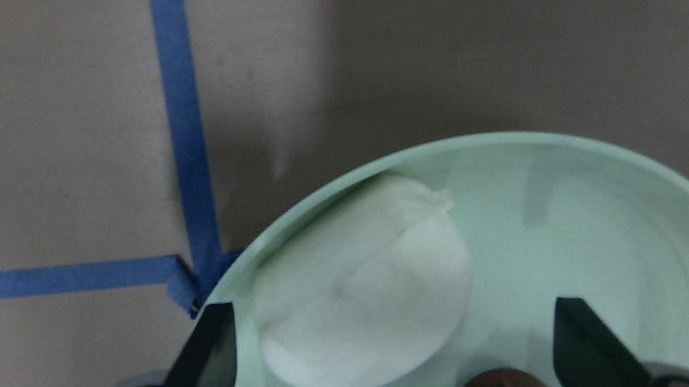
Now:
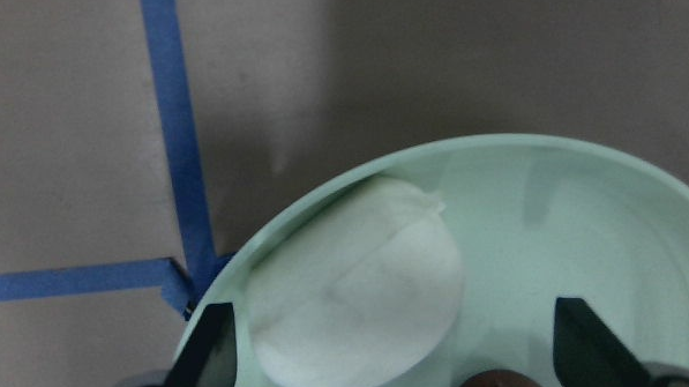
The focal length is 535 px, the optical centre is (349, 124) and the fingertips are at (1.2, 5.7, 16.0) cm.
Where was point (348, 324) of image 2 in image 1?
[356, 322]
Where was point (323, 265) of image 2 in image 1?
[332, 262]
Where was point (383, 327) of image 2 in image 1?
[393, 324]
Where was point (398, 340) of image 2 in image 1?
[406, 337]
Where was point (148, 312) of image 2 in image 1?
[154, 310]
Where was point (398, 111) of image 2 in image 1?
[404, 110]
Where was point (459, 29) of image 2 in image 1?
[467, 28]
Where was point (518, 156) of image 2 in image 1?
[525, 154]
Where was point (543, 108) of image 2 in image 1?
[548, 106]
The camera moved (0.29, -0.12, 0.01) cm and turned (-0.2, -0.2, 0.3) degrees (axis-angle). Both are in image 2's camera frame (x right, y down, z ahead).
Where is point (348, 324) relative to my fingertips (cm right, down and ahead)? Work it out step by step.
In image 1: (356, 322)
Lens distortion: small
Corrected for the turn = (356, 322) rotated by (0.2, 0.2, -0.3) degrees = (359, 320)
Shift in x = 359 − 348 = 11 px
Pixels from centre = 359 − 349 = 10 px
Depth = (focal length × move right − pixels from centre × move ahead) ÷ shift = (535 × 0.29 − 10 × 0.01) ÷ 11 = (155.15 − 0.1) ÷ 11 = 155.05 ÷ 11 = 14.1 cm
Right of the camera = (x − centre x) × depth ÷ focal length = (348 − 349) × 14.1 ÷ 535 = 0.0 cm
Down from the camera = (y − centre y) × depth ÷ focal length = (324 − 124) × 14.1 ÷ 535 = 5.3 cm
From the fingertips = (right, down, depth) − fingertips = (0.0, 5.3, 14.1) − (1.2, 5.7, 16.0) = (-1.2, -0.4, -1.9) cm
Would the fingertips close on that exact spot? yes
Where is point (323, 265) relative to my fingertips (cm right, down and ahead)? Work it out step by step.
In image 1: (332, 262)
Lens distortion: small, but the shift is too small to rely on once the turn is undone
Estimated depth ≈ 14.2 cm
Right of the camera = (x − centre x) × depth ÷ focal length = (323 − 349) × 14.2 ÷ 535 = -0.7 cm
Down from the camera = (y − centre y) × depth ÷ focal length = (265 − 124) × 14.2 ÷ 535 = 3.7 cm
From the fingertips = (right, down, depth) − fingertips = (-0.7, 3.7, 14.2) − (1.2, 5.7, 16.0) = (-1.9, -2.0, -1.8) cm
Would the fingertips close on that exact spot? no
